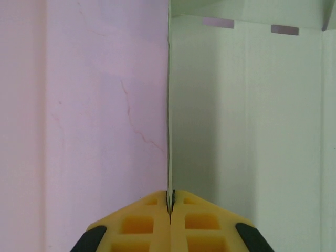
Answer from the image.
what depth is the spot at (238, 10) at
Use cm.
17.1 cm

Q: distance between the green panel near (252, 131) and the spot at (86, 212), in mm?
272 mm

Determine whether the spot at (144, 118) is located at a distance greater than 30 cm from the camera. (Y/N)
N

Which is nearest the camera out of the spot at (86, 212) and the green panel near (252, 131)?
the green panel near (252, 131)

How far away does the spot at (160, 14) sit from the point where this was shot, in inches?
8.7 in

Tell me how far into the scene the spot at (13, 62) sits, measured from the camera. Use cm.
35.8 cm

